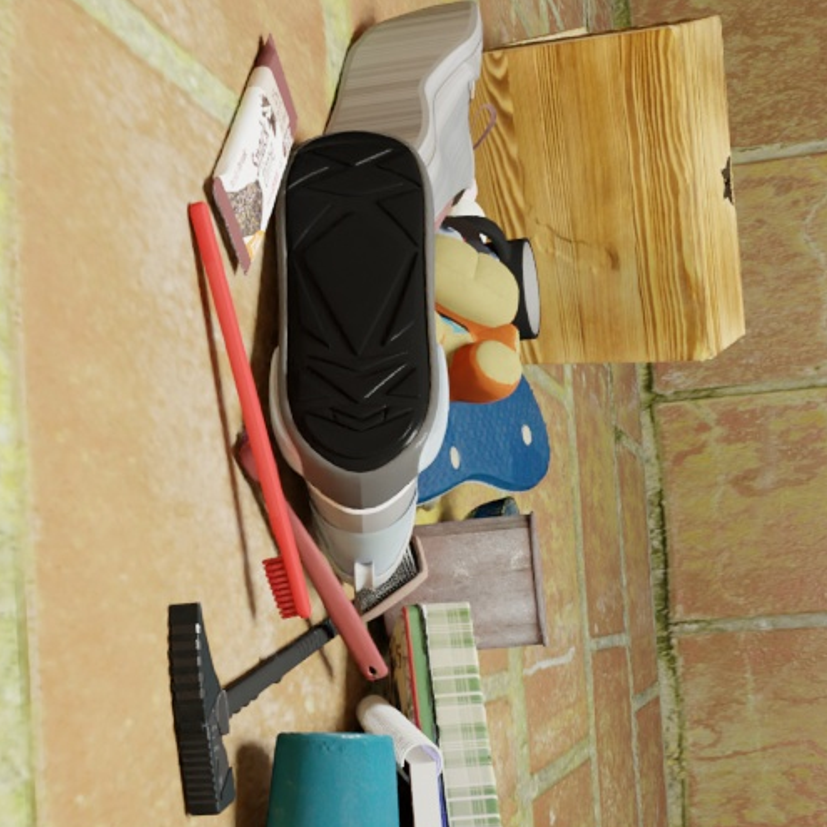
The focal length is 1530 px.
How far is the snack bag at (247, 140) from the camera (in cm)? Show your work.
Opposite edges: (268, 36), (241, 272)
Actual size parallel to the image plane ≈ 12.9 cm
Size in pixels = √((268 − 241)² + (272 − 36)²) = 238 px
Depth = focal length × actual size ÷ size in pixels = 1530 × 12.9 ÷ 238 = 82.9 cm
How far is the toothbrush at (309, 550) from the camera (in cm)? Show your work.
Opposite edges: (240, 438), (382, 677)
Actual size parallel to the image plane ≈ 15.2 cm
Size in pixels = √((382 − 240)² + (677 − 438)²) = 278 px
Depth = focal length × actual size ÷ size in pixels = 1530 × 15.2 ÷ 278 = 83.7 cm
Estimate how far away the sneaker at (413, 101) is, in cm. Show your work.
Opposite edges: (435, 5), (435, 227)
Actual size parallel to the image plane ≈ 14.9 cm
Size in pixels = 227 − 5 = 222 px
Depth = focal length × actual size ÷ size in pixels = 1530 × 14.9 ÷ 222 = 102.7 cm
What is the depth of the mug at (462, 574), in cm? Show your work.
Opposite edges: (397, 604), (545, 604)
Actual size parallel to the image plane ≈ 10.0 cm
Size in pixels = 545 − 397 = 148 px
Depth = focal length × actual size ÷ size in pixels = 1530 × 10.0 ÷ 148 = 103.4 cm
